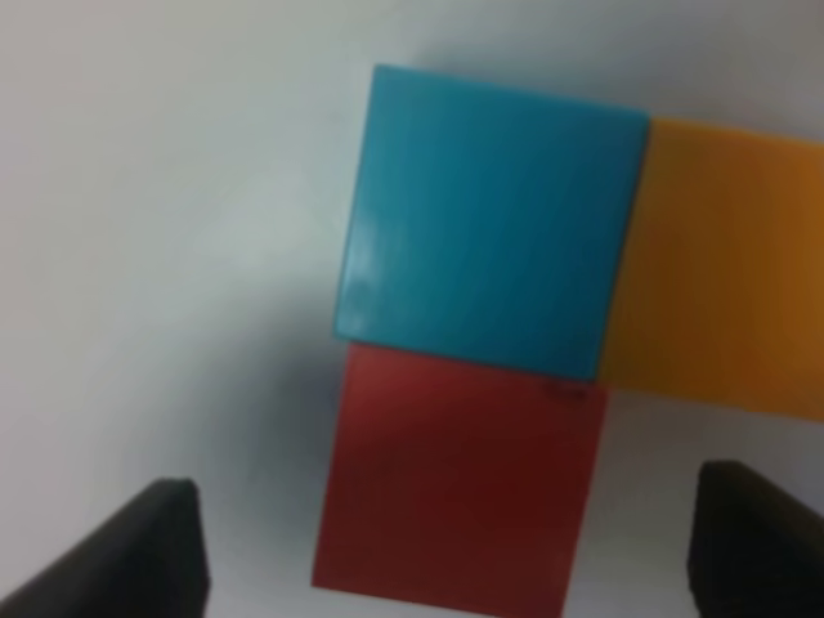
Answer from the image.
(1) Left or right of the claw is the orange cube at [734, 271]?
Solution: Horizontally, the orange cube at [734, 271] is offset from the gripper to the right.
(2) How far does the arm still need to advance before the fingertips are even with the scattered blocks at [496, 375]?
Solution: Depth-wise, along the approach, the scattered blocks at [496, 375] lies in front of the fingers by 8 mm.
